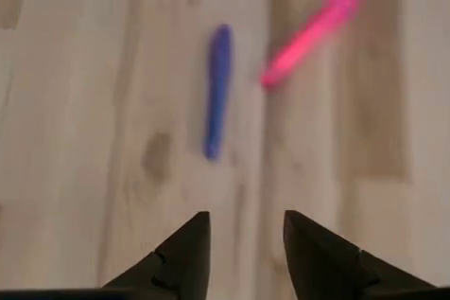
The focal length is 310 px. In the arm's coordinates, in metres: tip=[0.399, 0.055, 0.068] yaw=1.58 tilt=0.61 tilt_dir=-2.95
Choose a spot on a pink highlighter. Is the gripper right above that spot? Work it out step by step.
Pink highlighter: pixel (325, 22)
Where the gripper would land: (254, 231)
Offset right in the image ≈ 0.048 m
Offset up in the image ≈ 0.132 m
Image right, in the arm's axes = (cos(yaw), sin(yaw)) = (cos(1.58), sin(1.58)) = (-0.009, 1.000)
Image up, in the arm's axes = (-sin(yaw), cos(yaw)) = (-1.000, -0.009)
Move = offset right × image right + offset up × image up = 0.048 × (-0.009, 1.000) + 0.132 × (-1.000, -0.009) = (-0.132, 0.047) m
New position = tip + move = (0.399, 0.055) + (-0.132, 0.047) = (0.267, 0.102) m
Length of the move = √((-0.132)² + 0.047²) = 0.140 m
Lined up (within 0.02 m)? 0.140 ≥ 0.02, so no
